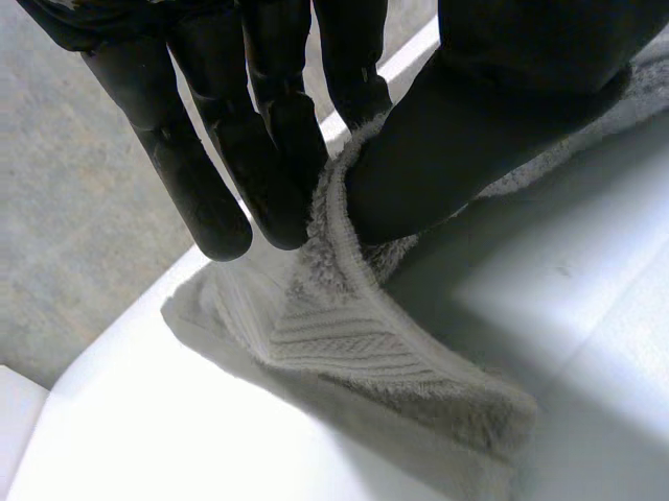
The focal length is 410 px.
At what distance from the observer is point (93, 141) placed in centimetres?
52.6

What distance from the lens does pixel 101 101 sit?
0.520 metres

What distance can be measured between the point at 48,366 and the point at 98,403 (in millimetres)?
211

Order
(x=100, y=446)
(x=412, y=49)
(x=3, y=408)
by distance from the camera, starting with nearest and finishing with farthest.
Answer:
(x=100, y=446) → (x=3, y=408) → (x=412, y=49)

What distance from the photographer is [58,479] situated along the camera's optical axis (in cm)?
35.6

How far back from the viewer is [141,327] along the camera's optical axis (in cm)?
50.3

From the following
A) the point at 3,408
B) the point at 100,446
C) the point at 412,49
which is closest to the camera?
the point at 100,446

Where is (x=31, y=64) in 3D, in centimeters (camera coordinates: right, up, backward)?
(-36.1, 22.6, -48.4)

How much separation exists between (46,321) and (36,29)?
36.7cm

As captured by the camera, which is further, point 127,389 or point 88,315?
point 88,315

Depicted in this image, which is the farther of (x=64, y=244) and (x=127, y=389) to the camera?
(x=64, y=244)

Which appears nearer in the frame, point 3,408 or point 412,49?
point 3,408

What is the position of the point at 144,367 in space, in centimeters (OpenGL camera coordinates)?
(-19.3, -11.6, -41.3)

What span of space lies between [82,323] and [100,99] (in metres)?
0.305

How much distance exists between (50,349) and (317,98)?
52.7 cm

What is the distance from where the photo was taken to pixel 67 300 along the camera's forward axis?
558mm

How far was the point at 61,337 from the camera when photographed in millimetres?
565

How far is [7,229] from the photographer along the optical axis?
512 mm

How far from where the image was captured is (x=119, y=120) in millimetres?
533

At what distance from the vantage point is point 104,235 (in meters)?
0.557

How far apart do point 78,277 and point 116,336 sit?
0.335 feet

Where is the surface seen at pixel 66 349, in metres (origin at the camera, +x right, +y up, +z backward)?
(-0.378, -0.134, -0.571)

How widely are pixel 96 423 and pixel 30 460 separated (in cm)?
9.8
